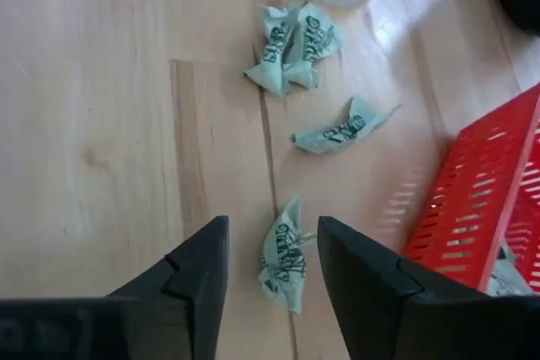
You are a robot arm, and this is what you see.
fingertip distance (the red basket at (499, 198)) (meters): 0.101
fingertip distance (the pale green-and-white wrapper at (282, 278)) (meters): 0.036
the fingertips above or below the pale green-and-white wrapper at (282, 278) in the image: above
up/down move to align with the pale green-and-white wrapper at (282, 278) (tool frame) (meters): 0.031 down
